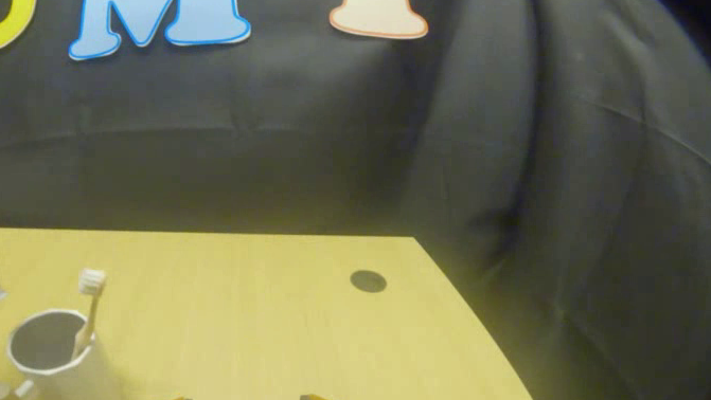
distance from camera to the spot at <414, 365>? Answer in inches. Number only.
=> 13.1
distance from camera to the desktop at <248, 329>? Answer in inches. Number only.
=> 13.2
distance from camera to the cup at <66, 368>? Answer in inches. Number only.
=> 5.6
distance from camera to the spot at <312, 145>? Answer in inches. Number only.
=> 22.3
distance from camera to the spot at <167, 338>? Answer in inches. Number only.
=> 11.3
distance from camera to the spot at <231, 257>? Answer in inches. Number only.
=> 18.6
